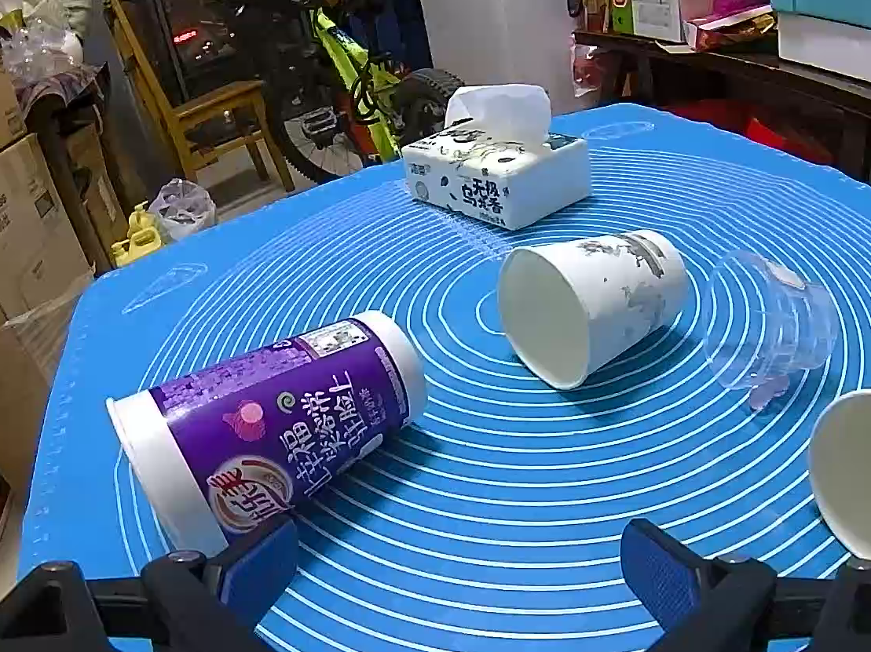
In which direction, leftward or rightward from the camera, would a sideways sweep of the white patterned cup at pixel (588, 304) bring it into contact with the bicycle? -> leftward
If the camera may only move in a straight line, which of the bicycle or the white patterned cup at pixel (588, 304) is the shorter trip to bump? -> the white patterned cup
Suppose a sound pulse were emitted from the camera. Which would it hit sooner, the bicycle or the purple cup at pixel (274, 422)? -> the purple cup
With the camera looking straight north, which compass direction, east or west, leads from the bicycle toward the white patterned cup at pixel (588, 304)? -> east
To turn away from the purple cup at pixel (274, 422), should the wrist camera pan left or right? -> right
